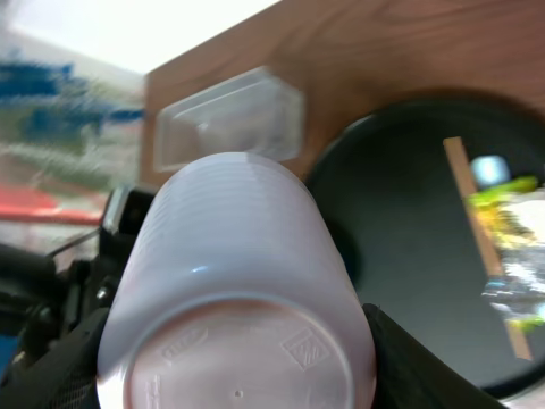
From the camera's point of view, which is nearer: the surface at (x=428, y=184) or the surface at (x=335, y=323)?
the surface at (x=335, y=323)
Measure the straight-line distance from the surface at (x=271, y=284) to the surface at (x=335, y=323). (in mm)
around 15 mm
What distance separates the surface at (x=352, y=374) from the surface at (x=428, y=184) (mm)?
around 427 mm
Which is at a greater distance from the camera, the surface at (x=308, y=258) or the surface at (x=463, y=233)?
the surface at (x=463, y=233)
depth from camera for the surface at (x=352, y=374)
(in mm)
around 75 mm
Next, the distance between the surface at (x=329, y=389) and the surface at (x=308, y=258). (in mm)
around 26 mm
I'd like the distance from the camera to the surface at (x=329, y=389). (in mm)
around 75 mm
